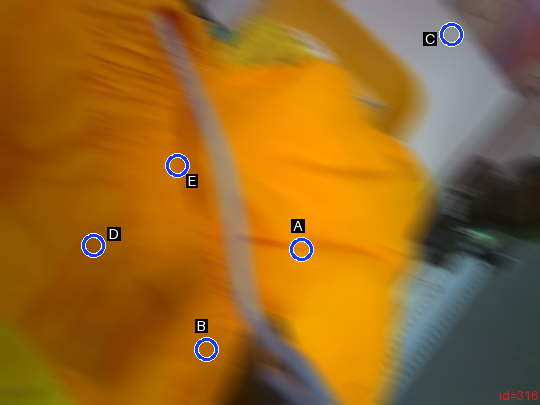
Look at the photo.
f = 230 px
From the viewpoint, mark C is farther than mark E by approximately 31 cm.
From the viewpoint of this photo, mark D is 11 cm away.
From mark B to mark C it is 61 cm.
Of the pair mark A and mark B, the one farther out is mark A.
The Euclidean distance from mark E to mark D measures 5 cm.
